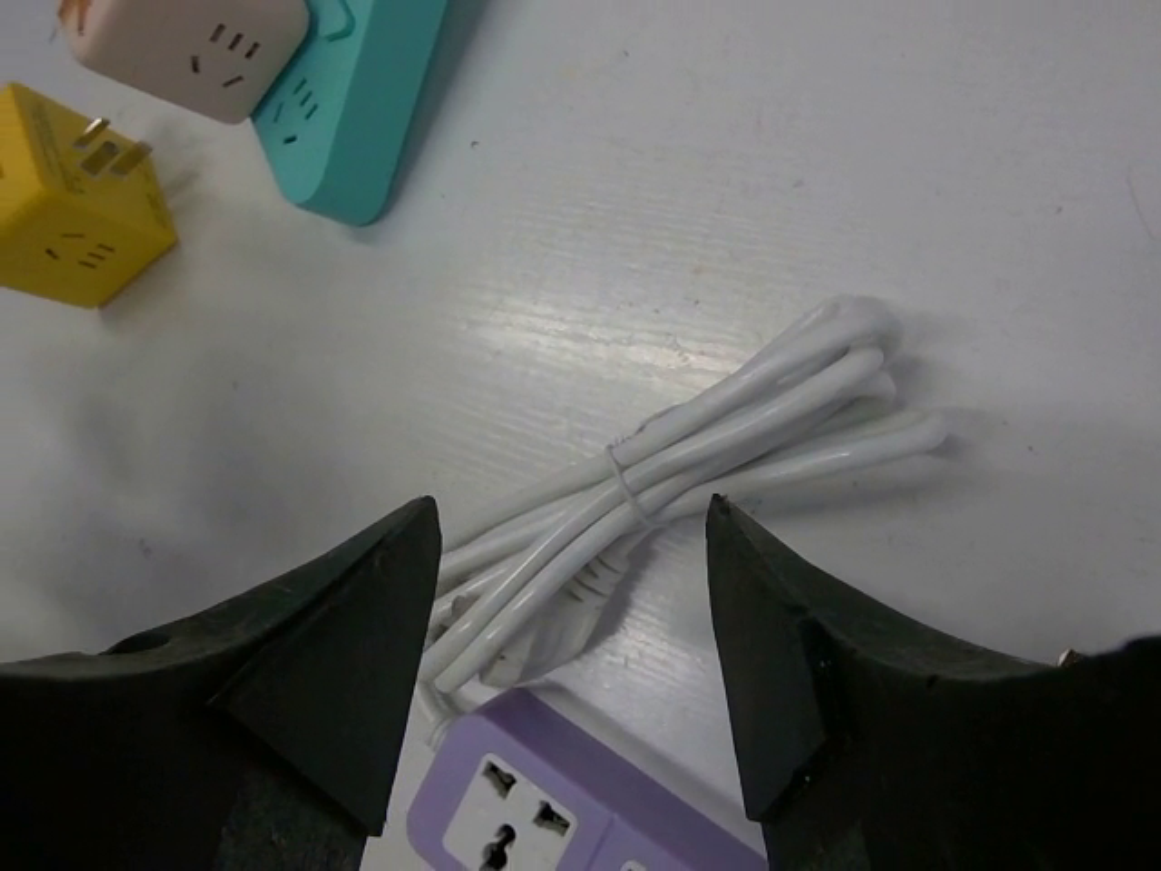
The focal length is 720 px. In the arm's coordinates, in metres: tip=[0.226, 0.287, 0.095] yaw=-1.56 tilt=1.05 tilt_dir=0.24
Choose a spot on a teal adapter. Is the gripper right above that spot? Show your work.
Teal adapter: at (332, 122)
Going straight down, the gripper lands at: (655, 522)
Gap right in the picture ≈ -0.112 m
Gap up in the picture ≈ 0.140 m
Picture right, in the arm's axes = (cos(yaw), sin(yaw)) = (cos(-1.56), sin(-1.56)) = (0.011, -1.000)
Picture up, in the arm's axes = (-sin(yaw), cos(yaw)) = (1.000, 0.011)
Move = gap right × picture right + gap up × picture up = -0.112 × (0.011, -1.000) + 0.140 × (1.000, 0.011) = (0.139, 0.114) m
New position = tip + move = (0.226, 0.287) + (0.139, 0.114) = (0.365, 0.401) m
Length of the move = √(0.139² + 0.114²) = 0.180 m
Lined up (within 0.02 m)? 0.180 ≥ 0.02, so no
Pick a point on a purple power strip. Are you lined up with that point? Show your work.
Purple power strip: at (630, 824)
Going straight down, the gripper lands at: (655, 522)
Gap right in the picture ≈ -0.009 m
Gap up in the picture ≈ -0.083 m
Picture right, in the arm's axes = (cos(yaw), sin(yaw)) = (cos(-1.56), sin(-1.56)) = (0.011, -1.000)
Picture up, in the arm's axes = (-sin(yaw), cos(yaw)) = (1.000, 0.011)
Move = gap right × picture right + gap up × picture up = -0.009 × (0.011, -1.000) + (-0.083) × (1.000, 0.011) = (-0.083, 0.008) m
New position = tip + move = (0.226, 0.287) + (-0.083, 0.008) = (0.143, 0.295) m
Length of the move = √((-0.083)² + 0.008²) = 0.083 m
Lined up (within 0.02 m)? 0.083 ≥ 0.02, so no
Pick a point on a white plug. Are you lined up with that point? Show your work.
White plug: at (207, 55)
Going straight down, the gripper lands at: (655, 522)
Gap right in the picture ≈ -0.145 m
Gap up in the picture ≈ 0.159 m
Picture right, in the arm's axes = (cos(yaw), sin(yaw)) = (cos(-1.56), sin(-1.56)) = (0.011, -1.000)
Picture up, in the arm's axes = (-sin(yaw), cos(yaw)) = (1.000, 0.011)
Move = gap right × picture right + gap up × picture up = -0.145 × (0.011, -1.000) + 0.159 × (1.000, 0.011) = (0.157, 0.147) m
New position = tip + move = (0.226, 0.287) + (0.157, 0.147) = (0.383, 0.434) m
Length of the move = √(0.157² + 0.147²) = 0.215 m
Lined up (within 0.02 m)? 0.215 ≥ 0.02, so no
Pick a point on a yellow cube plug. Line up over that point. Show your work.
Yellow cube plug: at (86, 222)
Going straight down, the gripper lands at: (655, 522)
Gap right in the picture ≈ -0.236 m
Gap up in the picture ≈ 0.123 m
Picture right, in the arm's axes = (cos(yaw), sin(yaw)) = (cos(-1.56), sin(-1.56)) = (0.011, -1.000)
Picture up, in the arm's axes = (-sin(yaw), cos(yaw)) = (1.000, 0.011)
Move = gap right × picture right + gap up × picture up = -0.236 × (0.011, -1.000) + 0.123 × (1.000, 0.011) = (0.120, 0.237) m
New position = tip + move = (0.226, 0.287) + (0.120, 0.237) = (0.346, 0.524) m
Length of the move = √(0.120² + 0.237²) = 0.266 m
Lined up already (within 0.02 m)? 0.266 ≥ 0.02, so no
